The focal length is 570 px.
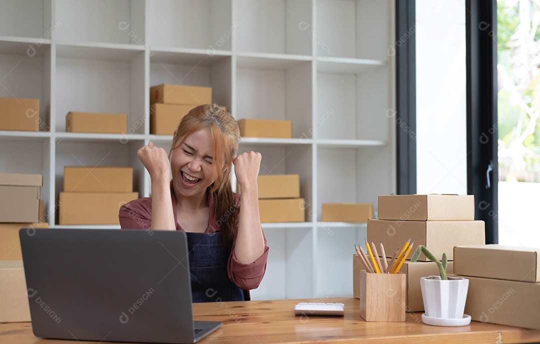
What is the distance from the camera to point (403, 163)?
3146mm

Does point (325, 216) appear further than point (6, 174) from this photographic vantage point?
Yes

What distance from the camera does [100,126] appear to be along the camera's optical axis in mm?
2795

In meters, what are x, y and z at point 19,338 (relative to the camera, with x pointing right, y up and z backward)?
(-0.50, -0.33, -1.15)

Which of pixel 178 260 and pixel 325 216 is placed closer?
pixel 178 260

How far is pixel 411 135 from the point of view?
3131 mm

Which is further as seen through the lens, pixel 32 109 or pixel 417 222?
pixel 32 109

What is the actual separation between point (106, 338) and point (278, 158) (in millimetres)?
2348

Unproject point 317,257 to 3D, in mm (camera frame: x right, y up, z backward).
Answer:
(283, -508, -3408)

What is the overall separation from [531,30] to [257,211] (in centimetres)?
137

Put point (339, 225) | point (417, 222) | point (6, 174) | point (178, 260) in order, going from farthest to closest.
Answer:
1. point (339, 225)
2. point (6, 174)
3. point (417, 222)
4. point (178, 260)

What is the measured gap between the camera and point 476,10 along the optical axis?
8.46 feet

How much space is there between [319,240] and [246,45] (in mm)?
1239

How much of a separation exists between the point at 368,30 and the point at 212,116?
1817 mm

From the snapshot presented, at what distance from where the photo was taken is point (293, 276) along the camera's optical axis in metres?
3.32

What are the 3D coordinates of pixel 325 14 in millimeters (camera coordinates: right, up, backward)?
(338, 960, -3486)

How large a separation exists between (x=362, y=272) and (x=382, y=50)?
2.14 m

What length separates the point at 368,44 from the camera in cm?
341

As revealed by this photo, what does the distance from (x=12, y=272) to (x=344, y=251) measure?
8.11ft

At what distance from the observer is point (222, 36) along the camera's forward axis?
312 cm

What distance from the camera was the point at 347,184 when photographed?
11.6 ft

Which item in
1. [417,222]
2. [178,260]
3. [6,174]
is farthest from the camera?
[6,174]

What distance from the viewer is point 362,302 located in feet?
4.45
